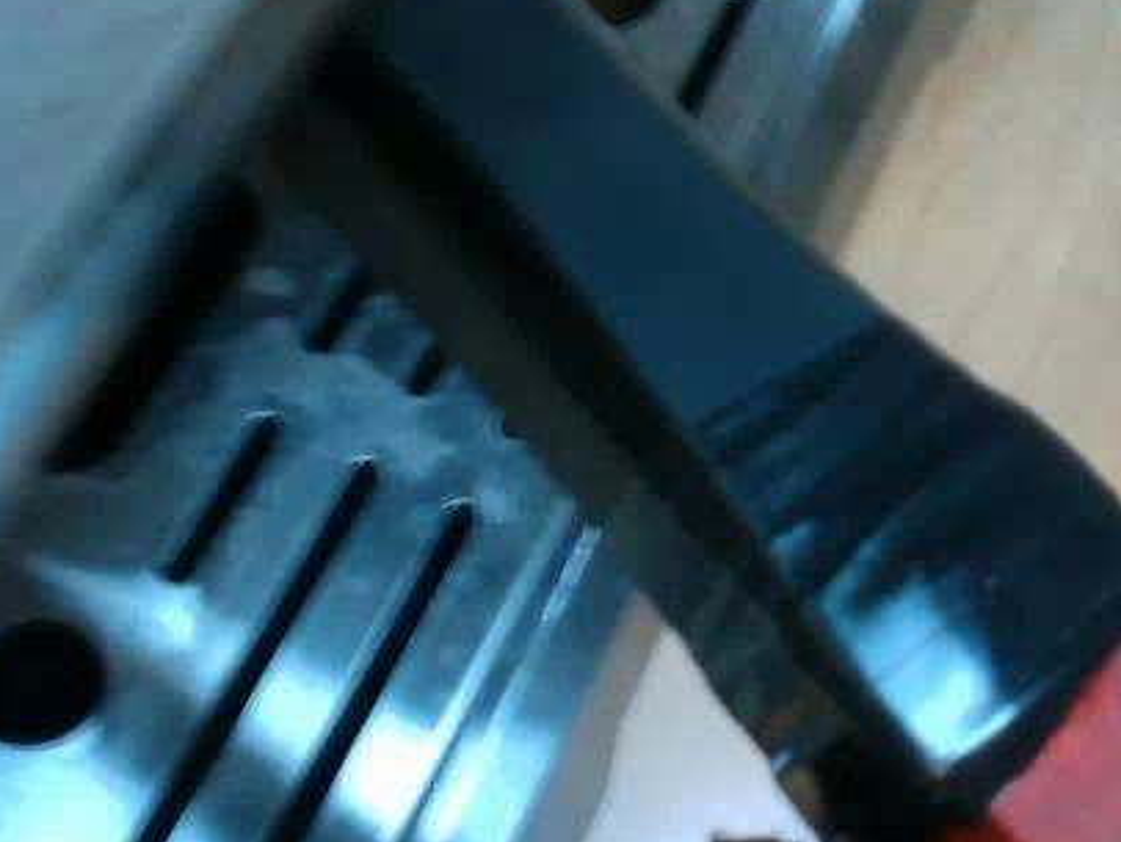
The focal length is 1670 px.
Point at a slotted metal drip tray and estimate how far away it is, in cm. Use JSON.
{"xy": [178, 732], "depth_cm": 22.9}
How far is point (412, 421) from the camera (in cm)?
25.2
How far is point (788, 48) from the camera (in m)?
0.292
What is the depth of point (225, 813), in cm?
22.6
